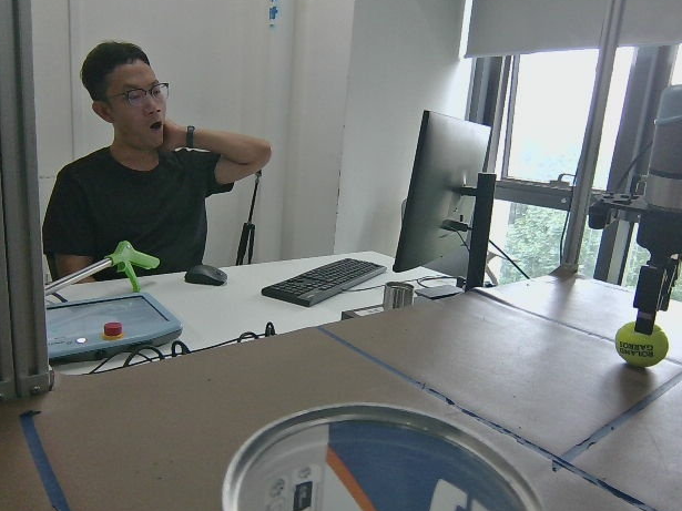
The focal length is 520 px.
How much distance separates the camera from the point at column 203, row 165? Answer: 1.384 meters
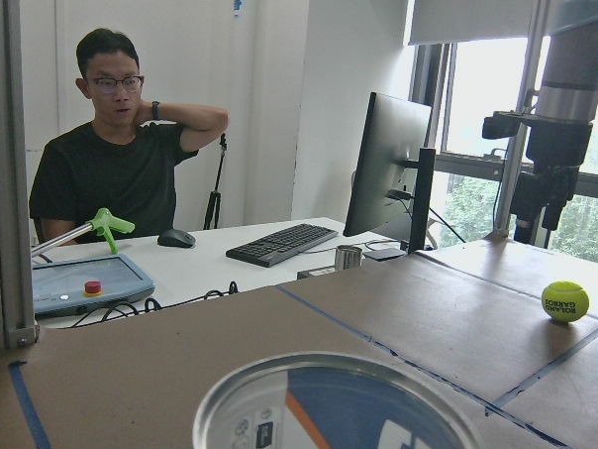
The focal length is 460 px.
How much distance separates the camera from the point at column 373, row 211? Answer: 1.103 meters
